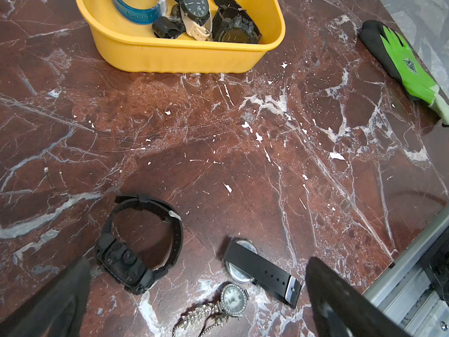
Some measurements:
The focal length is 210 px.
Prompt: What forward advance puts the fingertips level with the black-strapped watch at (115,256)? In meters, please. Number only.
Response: 0.045

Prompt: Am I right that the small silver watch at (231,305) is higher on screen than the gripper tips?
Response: no

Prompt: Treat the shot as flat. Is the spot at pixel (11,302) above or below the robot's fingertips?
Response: below

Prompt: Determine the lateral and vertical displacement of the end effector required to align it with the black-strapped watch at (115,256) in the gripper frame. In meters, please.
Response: 0.063 left, 0.050 down

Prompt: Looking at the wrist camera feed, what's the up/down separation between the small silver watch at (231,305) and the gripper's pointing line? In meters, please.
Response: 0.135 down

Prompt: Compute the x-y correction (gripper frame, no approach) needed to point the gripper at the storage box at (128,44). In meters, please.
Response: 0.071 left, 0.078 up

